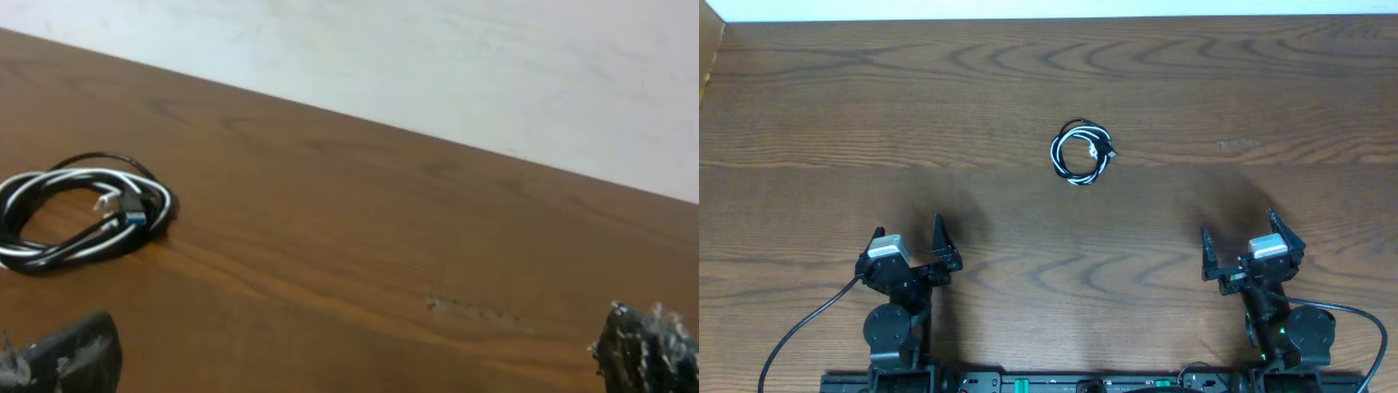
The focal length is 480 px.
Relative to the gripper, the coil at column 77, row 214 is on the left.
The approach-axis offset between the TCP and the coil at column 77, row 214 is 0.255 m.
